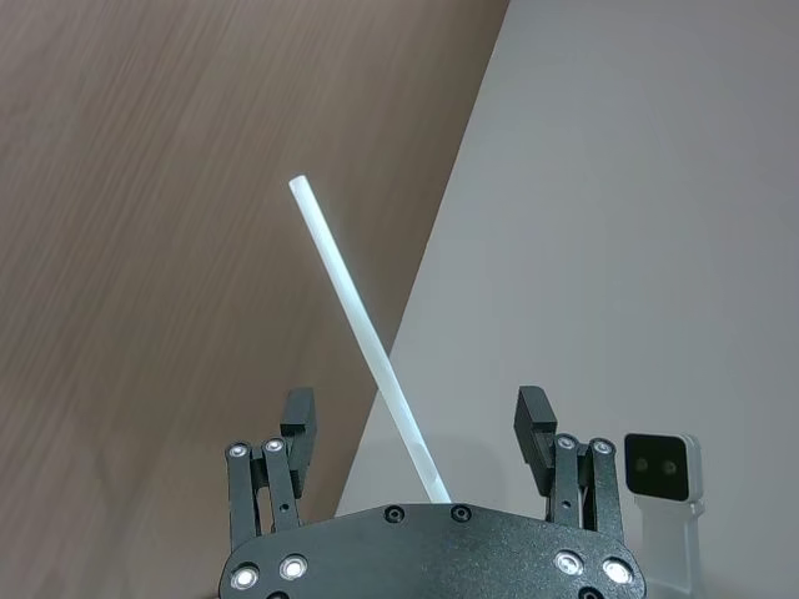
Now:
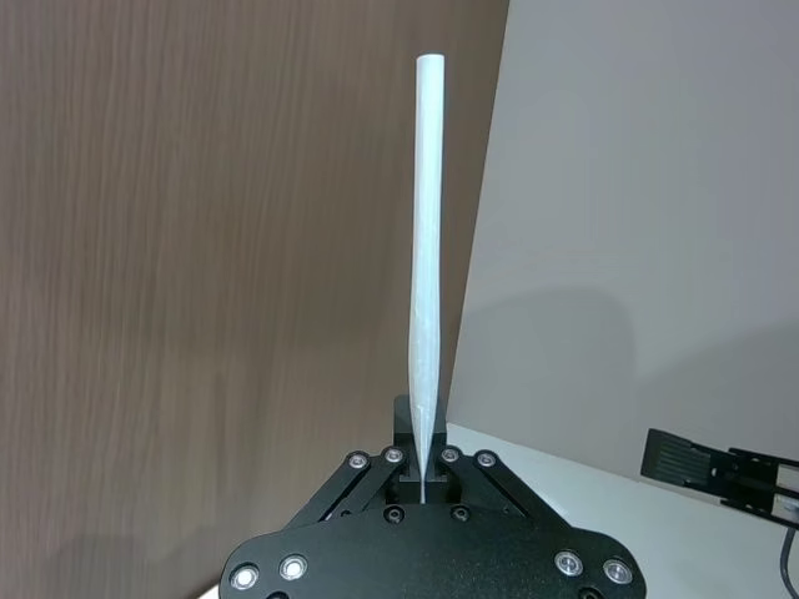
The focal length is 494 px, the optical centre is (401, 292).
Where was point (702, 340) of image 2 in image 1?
hidden
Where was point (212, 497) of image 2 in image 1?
[80, 577]
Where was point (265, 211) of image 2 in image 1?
[201, 321]
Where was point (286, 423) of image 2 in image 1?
[174, 515]
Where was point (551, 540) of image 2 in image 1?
on the gripper
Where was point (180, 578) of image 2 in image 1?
out of view
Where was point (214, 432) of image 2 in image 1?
[102, 509]
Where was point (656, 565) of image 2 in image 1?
out of view
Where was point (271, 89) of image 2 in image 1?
[230, 230]
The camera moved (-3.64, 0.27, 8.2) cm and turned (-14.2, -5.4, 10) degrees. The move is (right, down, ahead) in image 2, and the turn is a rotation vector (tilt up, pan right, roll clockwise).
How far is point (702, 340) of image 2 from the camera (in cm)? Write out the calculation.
Match in image 1: hidden, so can't triangulate
Estimated depth ≈ 58.9 cm
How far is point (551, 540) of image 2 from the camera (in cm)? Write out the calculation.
Match in image 1: it moves with the camera, so can't triangulate
Estimated depth ≈ 10.8 cm
